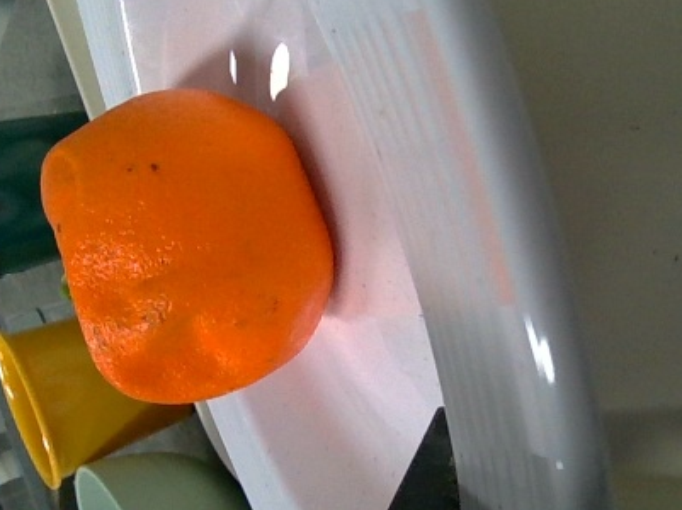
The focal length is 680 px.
Q: depth of the point at <55, 116>
Roughly is fine.
A: 0.34 m.
Q: Is the gap between the camera and the orange at pixel <187, 247> smaller than 0.06 m?
A: No.
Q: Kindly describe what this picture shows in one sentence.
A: The picture shows an orange fruit resting on a glossy white surface with a raised rim, with several coloured cup-like objects visible along the left side.
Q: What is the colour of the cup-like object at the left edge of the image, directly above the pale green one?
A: The cup-like object is yellow.
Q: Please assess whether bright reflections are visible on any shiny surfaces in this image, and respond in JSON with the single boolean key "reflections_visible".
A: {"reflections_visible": true}
